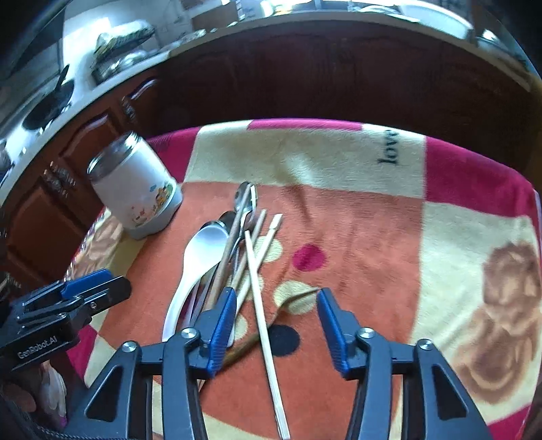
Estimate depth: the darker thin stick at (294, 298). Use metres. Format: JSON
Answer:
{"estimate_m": 0.180}
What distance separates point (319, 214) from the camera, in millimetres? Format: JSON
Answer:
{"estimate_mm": 223}
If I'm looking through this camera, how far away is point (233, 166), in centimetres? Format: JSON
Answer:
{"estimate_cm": 27.8}
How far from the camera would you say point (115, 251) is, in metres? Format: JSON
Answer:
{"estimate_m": 0.249}
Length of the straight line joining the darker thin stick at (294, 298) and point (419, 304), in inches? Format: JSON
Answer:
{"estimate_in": 4.7}
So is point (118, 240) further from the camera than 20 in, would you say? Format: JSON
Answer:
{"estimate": false}
